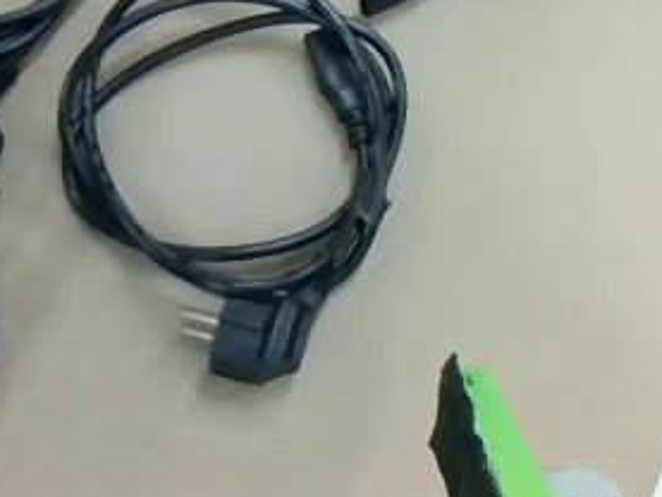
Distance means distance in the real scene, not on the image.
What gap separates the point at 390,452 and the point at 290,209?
11.7cm

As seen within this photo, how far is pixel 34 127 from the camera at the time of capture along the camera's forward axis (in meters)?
0.378

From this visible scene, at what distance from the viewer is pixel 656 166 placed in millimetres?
428

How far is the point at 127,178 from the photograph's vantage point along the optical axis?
380mm

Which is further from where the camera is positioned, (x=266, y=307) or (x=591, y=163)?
(x=591, y=163)

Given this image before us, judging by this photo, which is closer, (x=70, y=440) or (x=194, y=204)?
(x=70, y=440)

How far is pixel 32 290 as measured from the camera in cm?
36.0

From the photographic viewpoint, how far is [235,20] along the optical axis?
0.411 metres

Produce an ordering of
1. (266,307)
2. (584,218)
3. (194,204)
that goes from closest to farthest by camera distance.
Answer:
(266,307) → (194,204) → (584,218)

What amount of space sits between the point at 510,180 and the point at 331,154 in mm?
88

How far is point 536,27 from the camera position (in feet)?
1.433

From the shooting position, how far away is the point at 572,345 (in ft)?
1.300

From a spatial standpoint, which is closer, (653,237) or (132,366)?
(132,366)

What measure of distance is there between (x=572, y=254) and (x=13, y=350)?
0.855ft

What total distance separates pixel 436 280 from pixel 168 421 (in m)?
0.134

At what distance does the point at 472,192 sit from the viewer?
1.334 feet

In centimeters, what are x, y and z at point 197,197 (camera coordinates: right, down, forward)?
(-5.9, -2.3, 38.3)

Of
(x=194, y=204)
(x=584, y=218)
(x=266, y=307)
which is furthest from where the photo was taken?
(x=584, y=218)

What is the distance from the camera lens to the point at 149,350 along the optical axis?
0.363 m

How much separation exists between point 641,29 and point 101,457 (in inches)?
13.88

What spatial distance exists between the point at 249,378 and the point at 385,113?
0.134m

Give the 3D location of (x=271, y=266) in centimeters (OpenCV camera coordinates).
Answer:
(-2.6, 0.8, 38.0)

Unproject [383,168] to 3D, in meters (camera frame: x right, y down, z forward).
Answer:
(0.024, -0.035, 0.383)
